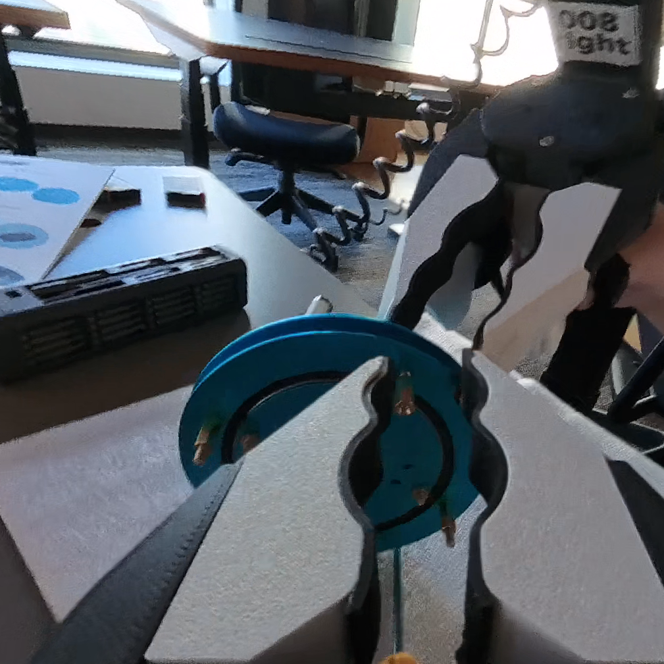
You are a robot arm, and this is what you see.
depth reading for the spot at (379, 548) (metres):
0.208
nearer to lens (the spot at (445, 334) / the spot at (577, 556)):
spot at (577, 556)
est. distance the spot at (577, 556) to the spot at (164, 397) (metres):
0.291
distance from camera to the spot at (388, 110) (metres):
1.686
